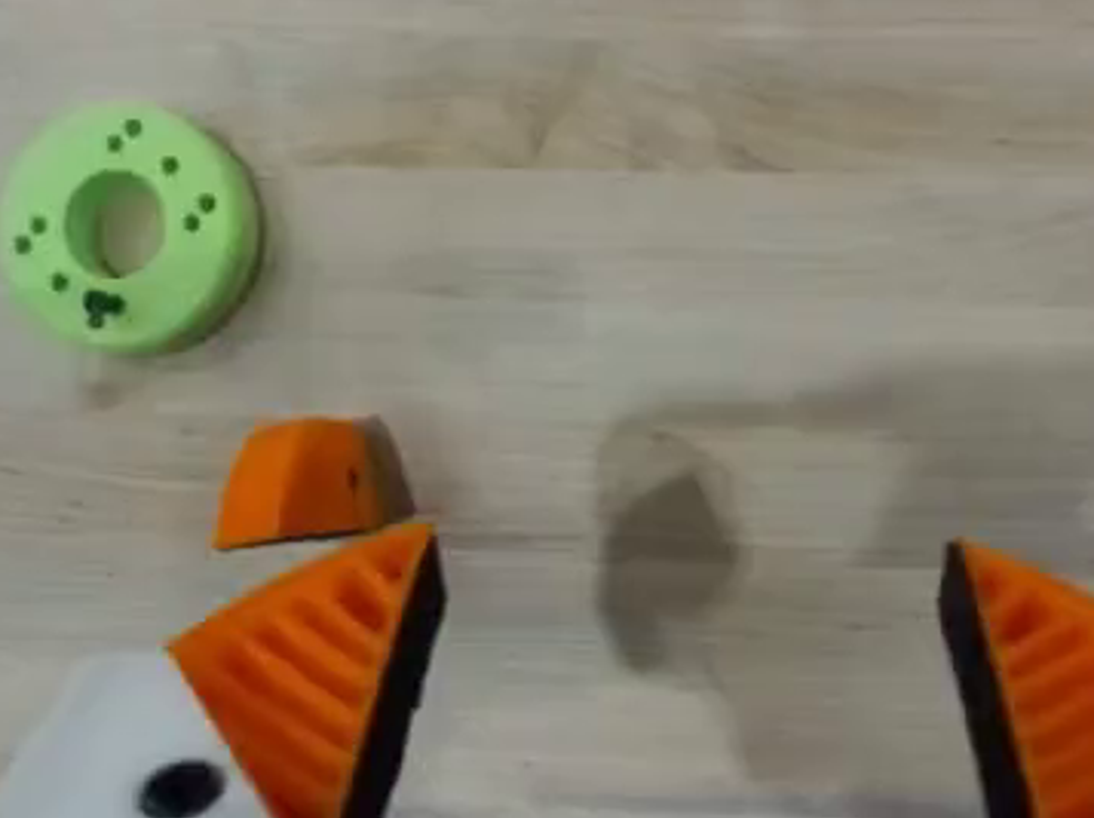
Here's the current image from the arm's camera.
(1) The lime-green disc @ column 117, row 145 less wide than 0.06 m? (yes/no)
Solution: no
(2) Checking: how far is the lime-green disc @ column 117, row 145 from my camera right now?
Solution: approx. 0.397 m
